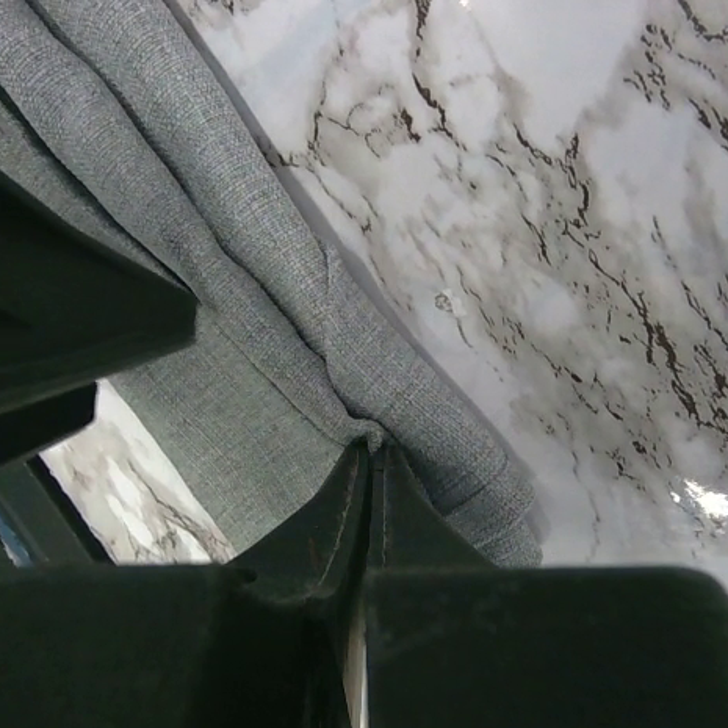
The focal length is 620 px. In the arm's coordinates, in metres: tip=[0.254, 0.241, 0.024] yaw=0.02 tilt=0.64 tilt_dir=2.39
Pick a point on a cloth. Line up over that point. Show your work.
Cloth: at (91, 100)
Spot straight below the gripper: (398, 437)
Gap right in the picture ≈ -0.073 m
Gap up in the picture ≈ 0.079 m
Picture right, in the arm's axes = (cos(yaw), sin(yaw)) = (cos(0.02), sin(0.02)) = (1.000, 0.020)
Picture up, in the arm's axes = (-sin(yaw), cos(yaw)) = (-0.020, 1.000)
Move = gap right × picture right + gap up × picture up = -0.073 × (1.000, 0.020) + 0.079 × (-0.020, 1.000) = (-0.075, 0.078) m
Goal = tip + move = (0.254, 0.241) + (-0.075, 0.078) = (0.179, 0.319) m
Length of the move = √((-0.075)² + 0.078²) = 0.108 m
Lined up already (within 0.02 m)? 0.108 ≥ 0.02, so no
